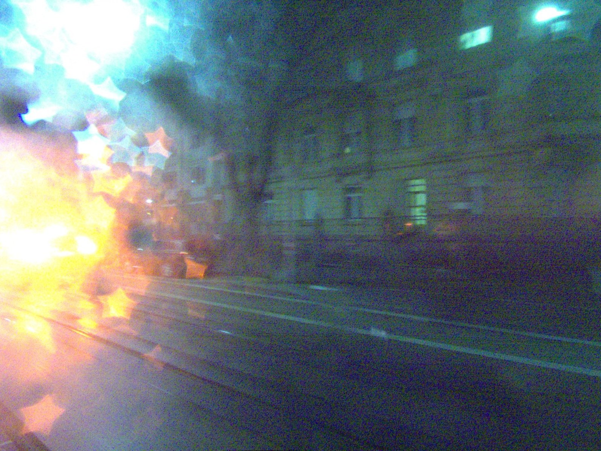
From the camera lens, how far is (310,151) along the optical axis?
26041 mm

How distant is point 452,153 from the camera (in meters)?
17.9

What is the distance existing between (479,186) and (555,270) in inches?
206

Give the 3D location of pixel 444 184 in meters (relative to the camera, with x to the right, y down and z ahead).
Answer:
(6.71, -1.87, 18.21)

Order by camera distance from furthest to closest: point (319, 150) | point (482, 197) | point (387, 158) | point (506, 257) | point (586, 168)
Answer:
point (319, 150) → point (387, 158) → point (482, 197) → point (586, 168) → point (506, 257)

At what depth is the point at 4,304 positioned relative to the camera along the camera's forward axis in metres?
7.67

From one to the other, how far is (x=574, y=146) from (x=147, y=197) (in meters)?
32.1

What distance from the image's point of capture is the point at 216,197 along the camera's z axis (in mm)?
28169

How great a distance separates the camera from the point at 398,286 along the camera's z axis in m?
10.6

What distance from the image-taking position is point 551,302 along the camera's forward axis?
27.1ft

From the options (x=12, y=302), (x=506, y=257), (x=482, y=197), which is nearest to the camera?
(x=12, y=302)

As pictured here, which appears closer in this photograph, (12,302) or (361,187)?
(12,302)

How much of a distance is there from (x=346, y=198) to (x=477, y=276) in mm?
10525

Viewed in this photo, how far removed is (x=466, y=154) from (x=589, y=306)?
429 inches

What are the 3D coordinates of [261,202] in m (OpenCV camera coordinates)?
(-1.28, -0.74, 12.13)

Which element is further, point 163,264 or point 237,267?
point 237,267

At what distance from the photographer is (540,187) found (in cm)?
1613

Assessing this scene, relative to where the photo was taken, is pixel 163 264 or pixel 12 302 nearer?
pixel 12 302

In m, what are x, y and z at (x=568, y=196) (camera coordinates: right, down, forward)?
(10.94, -1.15, 16.33)

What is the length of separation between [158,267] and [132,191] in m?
24.6

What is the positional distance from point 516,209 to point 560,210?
1714 millimetres

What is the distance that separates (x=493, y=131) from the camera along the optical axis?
1696 centimetres

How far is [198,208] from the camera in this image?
1160 inches
